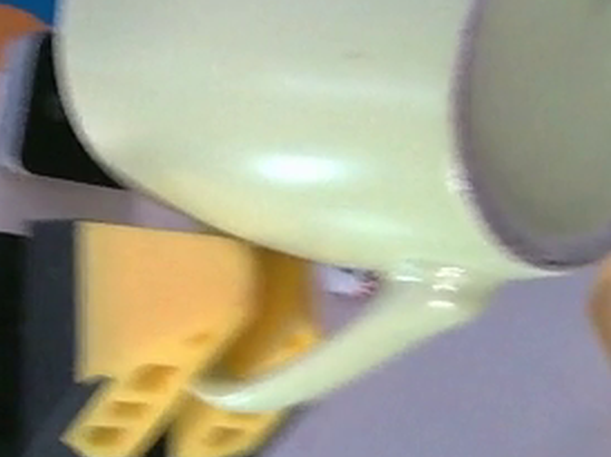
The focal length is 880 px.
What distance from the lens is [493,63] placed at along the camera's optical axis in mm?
117

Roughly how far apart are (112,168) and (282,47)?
0.198 feet

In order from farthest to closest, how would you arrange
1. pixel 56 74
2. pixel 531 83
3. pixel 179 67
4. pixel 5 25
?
pixel 5 25
pixel 56 74
pixel 179 67
pixel 531 83

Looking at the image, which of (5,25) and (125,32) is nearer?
(125,32)

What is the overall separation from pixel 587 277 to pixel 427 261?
1.287ft

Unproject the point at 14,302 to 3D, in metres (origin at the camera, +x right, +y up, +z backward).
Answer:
(-0.075, -0.019, -0.221)

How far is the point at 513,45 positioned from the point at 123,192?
158mm

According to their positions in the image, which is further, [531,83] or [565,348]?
[565,348]

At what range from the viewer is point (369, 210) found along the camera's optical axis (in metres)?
0.133

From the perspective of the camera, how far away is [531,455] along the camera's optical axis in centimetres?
46.8

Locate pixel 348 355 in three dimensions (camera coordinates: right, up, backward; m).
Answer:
(0.008, -0.024, -0.168)

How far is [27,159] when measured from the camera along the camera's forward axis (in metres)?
0.239

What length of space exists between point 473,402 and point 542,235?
0.401m

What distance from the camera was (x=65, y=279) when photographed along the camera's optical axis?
0.186 meters

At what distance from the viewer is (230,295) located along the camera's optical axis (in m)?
0.173

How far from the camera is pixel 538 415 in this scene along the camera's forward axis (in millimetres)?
477

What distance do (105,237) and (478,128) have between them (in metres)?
0.091

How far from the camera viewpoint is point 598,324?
471 millimetres

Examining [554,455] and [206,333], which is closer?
[206,333]

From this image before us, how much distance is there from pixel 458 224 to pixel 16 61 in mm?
166

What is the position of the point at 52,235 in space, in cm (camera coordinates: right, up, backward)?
(-5.7, -0.2, -19.5)

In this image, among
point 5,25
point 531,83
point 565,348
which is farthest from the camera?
point 5,25

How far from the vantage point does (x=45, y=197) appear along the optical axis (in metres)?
0.242
